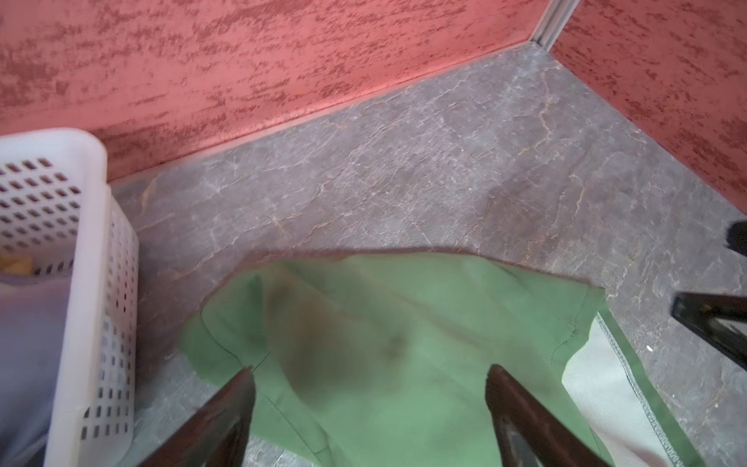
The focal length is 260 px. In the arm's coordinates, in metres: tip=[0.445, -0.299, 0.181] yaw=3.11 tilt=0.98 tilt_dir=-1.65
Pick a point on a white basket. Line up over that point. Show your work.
White basket: pixel (63, 221)
Spot straight below the gripper: (361, 383)
Gap right in the picture ≈ -0.283 m
Gap up in the picture ≈ 0.129 m
Picture right, in the arm's axes = (cos(yaw), sin(yaw)) = (cos(3.11), sin(3.11)) = (-1.000, 0.032)
Picture up, in the arm's axes = (-sin(yaw), cos(yaw)) = (-0.032, -1.000)
Move = gap right × picture right + gap up × picture up = -0.283 × (-1.000, 0.032) + 0.129 × (-0.032, -1.000) = (0.279, -0.138) m
Goal = tip + move = (0.445, -0.299) + (0.279, -0.138) = (0.724, -0.437) m
Distance to move = √(0.279² + (-0.138)²) = 0.311 m
Lined up to begin with (within 0.02 m)? 0.311 ≥ 0.02, so no
